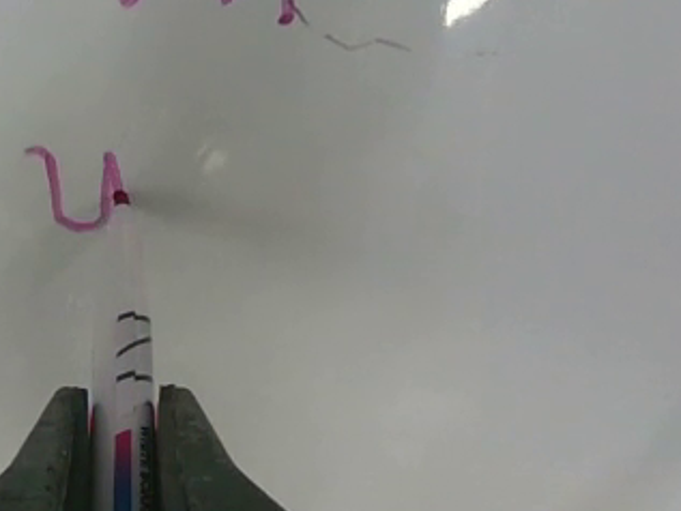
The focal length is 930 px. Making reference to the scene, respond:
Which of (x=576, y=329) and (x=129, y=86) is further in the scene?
(x=576, y=329)

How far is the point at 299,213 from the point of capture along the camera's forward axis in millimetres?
198

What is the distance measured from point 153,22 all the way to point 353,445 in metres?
0.117

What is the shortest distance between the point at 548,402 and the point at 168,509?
0.500 ft

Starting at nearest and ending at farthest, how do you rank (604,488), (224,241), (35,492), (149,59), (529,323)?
(35,492) < (149,59) < (224,241) < (529,323) < (604,488)

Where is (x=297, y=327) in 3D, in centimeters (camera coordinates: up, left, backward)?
(-1.6, 1.0, -21.4)

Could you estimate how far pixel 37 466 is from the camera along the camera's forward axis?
10.0cm

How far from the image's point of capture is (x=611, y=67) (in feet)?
0.619

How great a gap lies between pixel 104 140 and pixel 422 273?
0.243ft

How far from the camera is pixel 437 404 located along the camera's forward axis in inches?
9.06

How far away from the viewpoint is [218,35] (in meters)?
0.176

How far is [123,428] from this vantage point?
4.87 inches

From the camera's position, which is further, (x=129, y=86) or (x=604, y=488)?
(x=604, y=488)

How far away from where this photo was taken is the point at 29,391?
0.708 ft

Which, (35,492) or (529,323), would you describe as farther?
(529,323)

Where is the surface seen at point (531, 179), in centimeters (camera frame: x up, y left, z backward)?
(1.5, -3.7, -19.9)

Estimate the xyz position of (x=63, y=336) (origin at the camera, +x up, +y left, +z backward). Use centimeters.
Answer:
(-1.9, 6.4, -20.9)

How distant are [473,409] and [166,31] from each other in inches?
4.60

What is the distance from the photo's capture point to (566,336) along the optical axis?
22.3cm

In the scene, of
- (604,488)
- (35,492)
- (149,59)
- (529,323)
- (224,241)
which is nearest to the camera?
(35,492)

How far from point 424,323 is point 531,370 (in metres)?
0.029

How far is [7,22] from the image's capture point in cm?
16.9

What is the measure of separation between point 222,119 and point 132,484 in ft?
0.298
